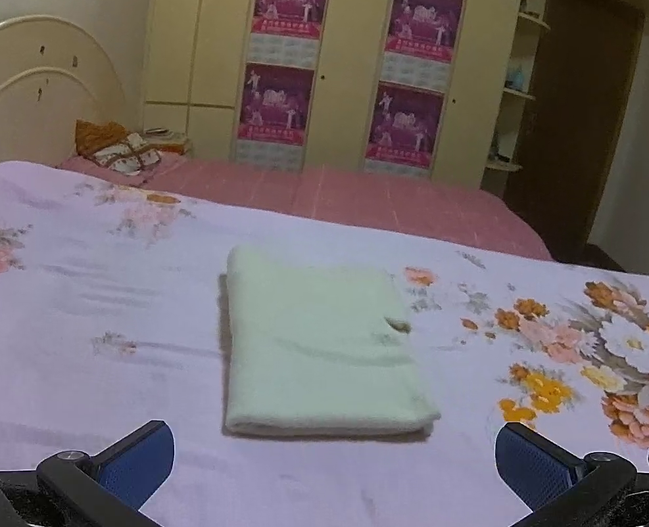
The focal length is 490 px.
> Using depth, how far is the lilac floral bedspread at 7,353 from the spot at 218,377? Measure in feet.
about 0.6 feet
> Guess how far the lilac floral bedspread at 7,353 is from the lens. Measure in feet.
about 1.2 feet
> Which one is deeper in the image, the spot at 434,48 or the spot at 548,119?
the spot at 548,119
